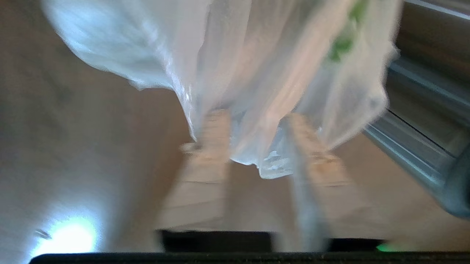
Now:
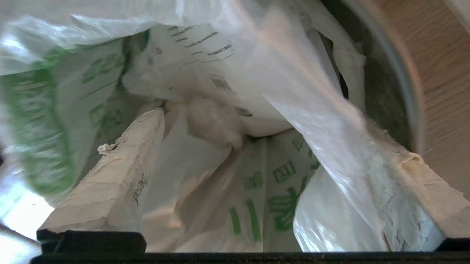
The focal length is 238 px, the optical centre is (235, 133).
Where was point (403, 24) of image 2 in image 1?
out of view
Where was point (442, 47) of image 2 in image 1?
out of view
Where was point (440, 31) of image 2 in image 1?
out of view
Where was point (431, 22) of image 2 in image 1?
out of view
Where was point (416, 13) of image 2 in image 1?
out of view
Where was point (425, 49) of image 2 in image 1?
out of view
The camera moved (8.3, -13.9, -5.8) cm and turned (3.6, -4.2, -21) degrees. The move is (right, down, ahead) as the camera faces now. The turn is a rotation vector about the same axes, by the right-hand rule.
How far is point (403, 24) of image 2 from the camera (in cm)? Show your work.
In image 1: out of view, so can't triangulate
Depth ≈ 33.7 cm
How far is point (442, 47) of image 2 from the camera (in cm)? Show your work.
In image 1: out of view, so can't triangulate
Depth ≈ 34.8 cm
